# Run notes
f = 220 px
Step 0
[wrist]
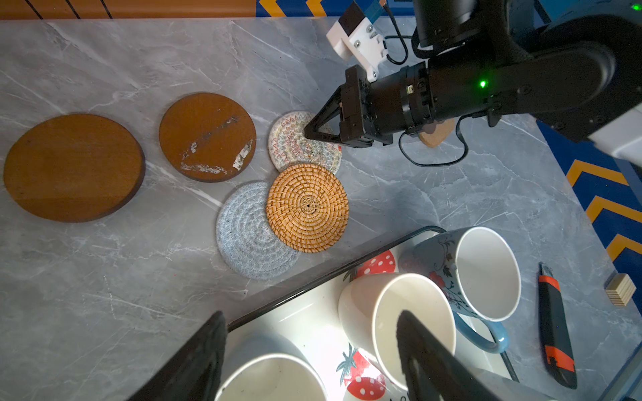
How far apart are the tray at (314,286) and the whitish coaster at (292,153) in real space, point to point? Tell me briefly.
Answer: Around 16.4 centimeters.
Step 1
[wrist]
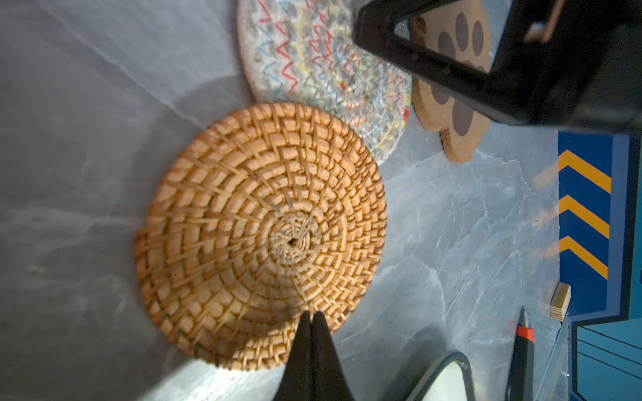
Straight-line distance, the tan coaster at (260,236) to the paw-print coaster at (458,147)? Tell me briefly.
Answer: Close to 16.7 centimeters.
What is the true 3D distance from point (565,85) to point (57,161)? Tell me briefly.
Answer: Roughly 14.6 centimeters.
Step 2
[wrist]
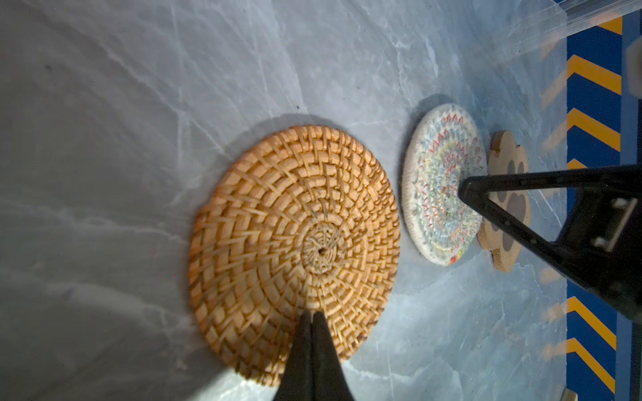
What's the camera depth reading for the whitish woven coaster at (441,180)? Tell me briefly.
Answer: Somewhere near 15.1 centimeters.
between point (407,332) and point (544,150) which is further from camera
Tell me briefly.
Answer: I think point (544,150).
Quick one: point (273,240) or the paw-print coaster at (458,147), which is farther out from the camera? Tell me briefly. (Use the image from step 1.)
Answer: It would be the paw-print coaster at (458,147).
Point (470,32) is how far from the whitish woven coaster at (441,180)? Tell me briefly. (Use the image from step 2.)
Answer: 12.4 centimeters
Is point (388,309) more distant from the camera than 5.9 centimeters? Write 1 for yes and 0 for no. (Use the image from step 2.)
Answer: 1
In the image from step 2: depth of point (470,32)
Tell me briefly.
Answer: Around 18.0 centimeters.
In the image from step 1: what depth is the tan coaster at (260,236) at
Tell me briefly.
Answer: Around 8.9 centimeters.
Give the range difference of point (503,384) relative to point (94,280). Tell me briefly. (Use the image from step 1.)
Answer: Around 21.8 centimeters, I think.
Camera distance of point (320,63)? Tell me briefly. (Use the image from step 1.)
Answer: Somewhere near 10.2 centimeters.
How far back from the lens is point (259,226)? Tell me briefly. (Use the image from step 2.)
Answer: I'd say 8.5 centimeters.
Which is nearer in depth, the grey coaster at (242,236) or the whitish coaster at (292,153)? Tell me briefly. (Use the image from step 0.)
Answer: The grey coaster is closest.
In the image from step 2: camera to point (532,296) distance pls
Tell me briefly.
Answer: It's 28.8 centimeters away.
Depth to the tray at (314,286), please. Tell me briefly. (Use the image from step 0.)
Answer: That's 25.9 centimeters.
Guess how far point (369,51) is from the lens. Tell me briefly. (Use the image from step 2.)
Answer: Point (369,51) sits about 12.2 centimeters away.
